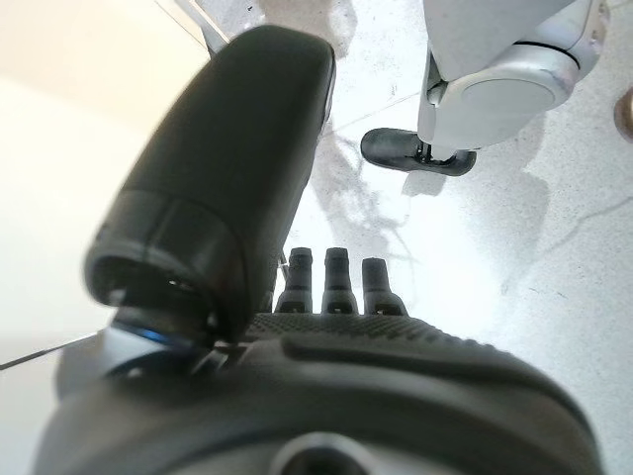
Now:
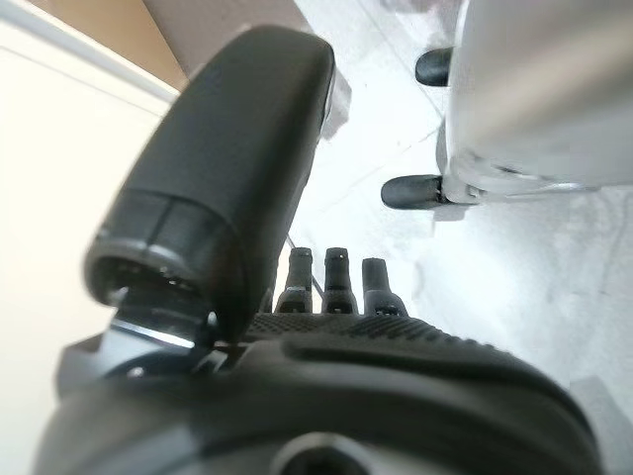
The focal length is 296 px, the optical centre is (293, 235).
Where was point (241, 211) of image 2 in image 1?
on the gripper
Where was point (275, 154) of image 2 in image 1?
on the gripper
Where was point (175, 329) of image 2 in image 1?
moved
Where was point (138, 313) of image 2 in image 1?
on the gripper
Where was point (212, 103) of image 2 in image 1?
moved
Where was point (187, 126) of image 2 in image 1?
on the gripper
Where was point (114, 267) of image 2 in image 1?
on the gripper
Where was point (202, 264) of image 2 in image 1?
on the gripper
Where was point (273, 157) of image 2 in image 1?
on the gripper
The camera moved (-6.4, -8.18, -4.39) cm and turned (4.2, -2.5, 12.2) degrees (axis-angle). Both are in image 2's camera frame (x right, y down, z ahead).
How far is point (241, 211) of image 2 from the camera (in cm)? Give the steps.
In image 1: it moves with the camera, so can't triangulate
Depth ≈ 5.4 cm
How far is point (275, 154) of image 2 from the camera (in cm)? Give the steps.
In image 1: it moves with the camera, so can't triangulate
Depth ≈ 6.1 cm
